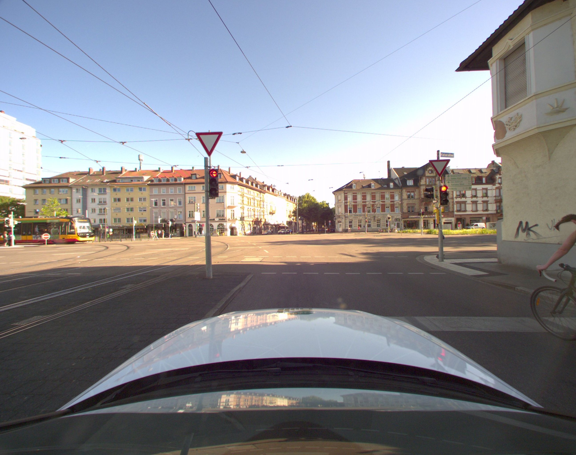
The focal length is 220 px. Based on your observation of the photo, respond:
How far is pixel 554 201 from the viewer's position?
19.9ft

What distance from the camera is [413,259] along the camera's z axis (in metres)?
9.81

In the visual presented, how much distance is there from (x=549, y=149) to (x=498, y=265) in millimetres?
3712

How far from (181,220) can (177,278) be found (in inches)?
2299

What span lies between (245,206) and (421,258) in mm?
58093

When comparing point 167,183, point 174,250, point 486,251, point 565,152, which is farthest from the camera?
point 167,183

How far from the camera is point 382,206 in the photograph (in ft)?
188

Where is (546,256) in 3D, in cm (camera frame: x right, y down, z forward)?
(335, 40, 284)

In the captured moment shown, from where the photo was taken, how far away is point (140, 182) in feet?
191

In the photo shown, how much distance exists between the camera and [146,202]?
58.4 meters

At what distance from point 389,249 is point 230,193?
168 feet

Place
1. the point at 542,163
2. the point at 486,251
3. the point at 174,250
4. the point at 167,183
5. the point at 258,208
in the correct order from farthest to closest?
the point at 258,208 > the point at 167,183 > the point at 174,250 > the point at 486,251 > the point at 542,163

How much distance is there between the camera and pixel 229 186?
58.2 metres

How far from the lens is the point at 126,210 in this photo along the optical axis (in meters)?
58.8

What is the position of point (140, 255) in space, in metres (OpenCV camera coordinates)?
(-8.80, 1.66, 12.50)

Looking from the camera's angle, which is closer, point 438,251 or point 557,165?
point 557,165

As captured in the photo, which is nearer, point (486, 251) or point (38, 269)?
point (38, 269)

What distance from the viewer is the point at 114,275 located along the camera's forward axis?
6.99 m

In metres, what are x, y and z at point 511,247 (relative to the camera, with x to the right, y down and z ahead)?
(7.35, 0.70, 7.21)

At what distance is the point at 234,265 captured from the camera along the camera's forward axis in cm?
834

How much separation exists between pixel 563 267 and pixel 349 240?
64.3ft

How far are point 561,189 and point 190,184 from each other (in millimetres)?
63743

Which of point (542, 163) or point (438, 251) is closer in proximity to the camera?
point (542, 163)
